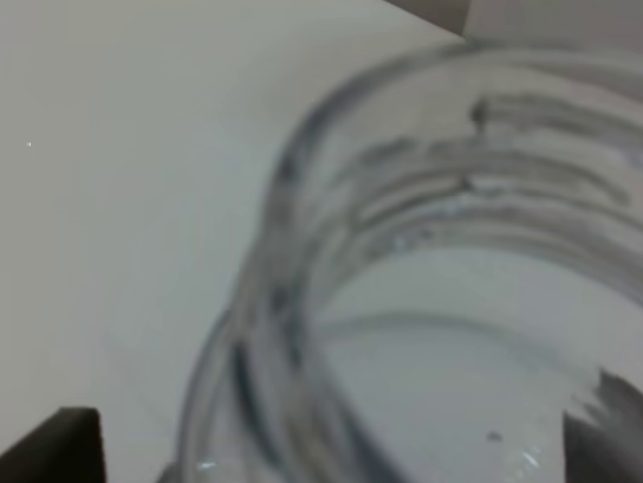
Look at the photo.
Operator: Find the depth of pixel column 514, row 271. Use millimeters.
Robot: 249
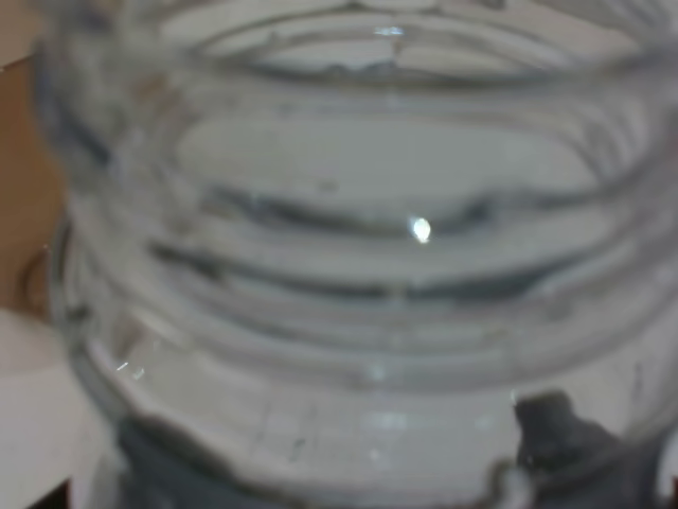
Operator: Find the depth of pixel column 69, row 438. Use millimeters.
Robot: 194
